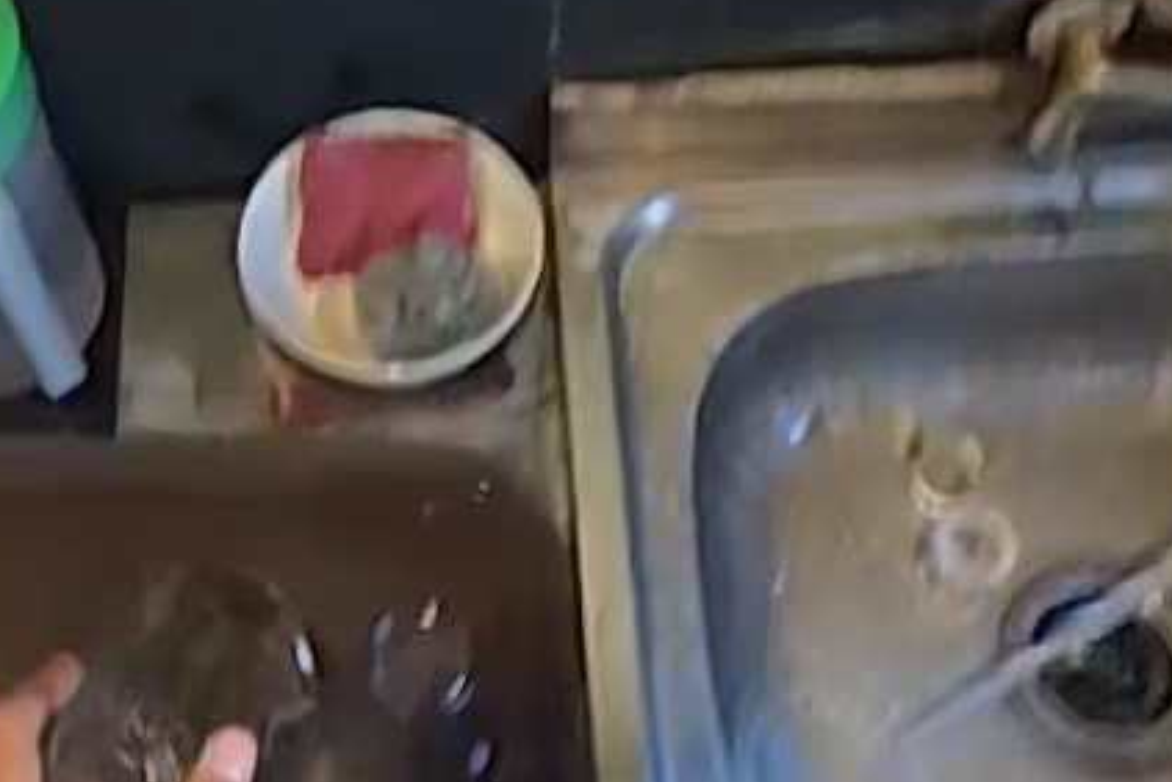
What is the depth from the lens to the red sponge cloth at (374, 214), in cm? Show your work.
Edges: (296, 203), (475, 203)
True span parallel to the image plane ≈ 9.4 cm
Apparent span = 475 − 296 = 179 px
Focal length ≈ 1630 px
Distance from the camera = focal length × true span / apparent span = 1630 × 9.4 / 179 = 85.6 cm
